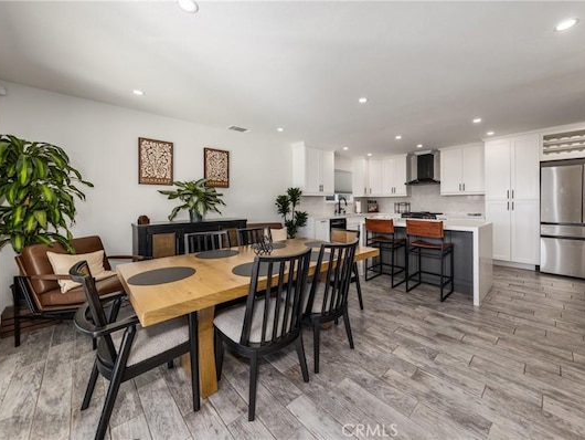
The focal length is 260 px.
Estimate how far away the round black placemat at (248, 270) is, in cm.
182.5
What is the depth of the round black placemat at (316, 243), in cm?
287.5
